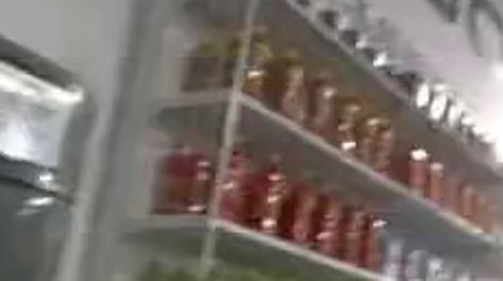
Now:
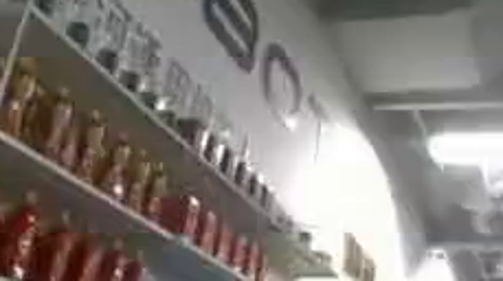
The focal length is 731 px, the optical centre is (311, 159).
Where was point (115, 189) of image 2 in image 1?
[346, 147]
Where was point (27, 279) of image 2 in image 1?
[278, 235]
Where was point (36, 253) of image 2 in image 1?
[282, 211]
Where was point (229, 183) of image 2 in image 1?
[451, 134]
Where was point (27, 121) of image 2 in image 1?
[261, 86]
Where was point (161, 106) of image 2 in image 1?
[380, 62]
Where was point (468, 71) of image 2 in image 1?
out of view
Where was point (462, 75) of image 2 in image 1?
out of view
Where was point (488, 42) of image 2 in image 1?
out of view
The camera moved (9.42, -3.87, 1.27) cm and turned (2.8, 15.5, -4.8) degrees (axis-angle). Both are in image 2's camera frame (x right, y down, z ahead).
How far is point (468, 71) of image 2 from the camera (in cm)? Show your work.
In image 1: out of view, so can't triangulate
Depth ≈ 570.7 cm
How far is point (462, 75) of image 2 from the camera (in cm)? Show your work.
In image 1: out of view, so can't triangulate
Depth ≈ 580.9 cm
